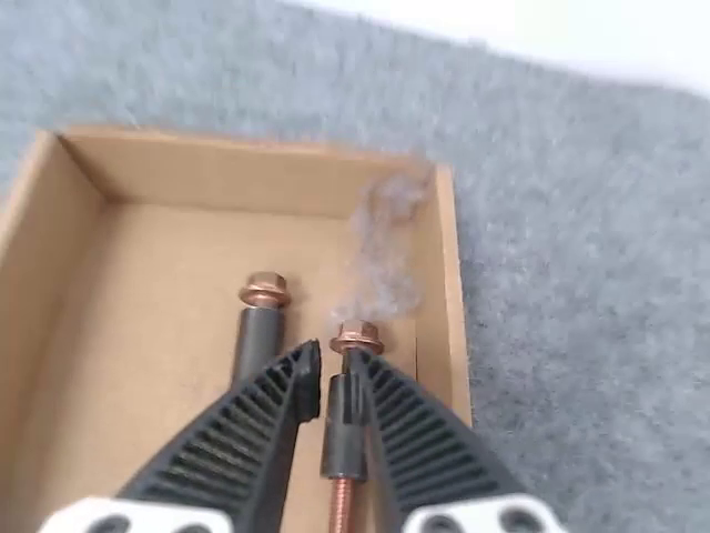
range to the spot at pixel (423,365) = 19.6 cm
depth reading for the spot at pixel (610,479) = 18.8 cm
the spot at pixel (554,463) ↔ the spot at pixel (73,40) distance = 31.7 cm
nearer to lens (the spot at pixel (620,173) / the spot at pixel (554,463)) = the spot at pixel (554,463)
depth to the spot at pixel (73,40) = 27.5 cm
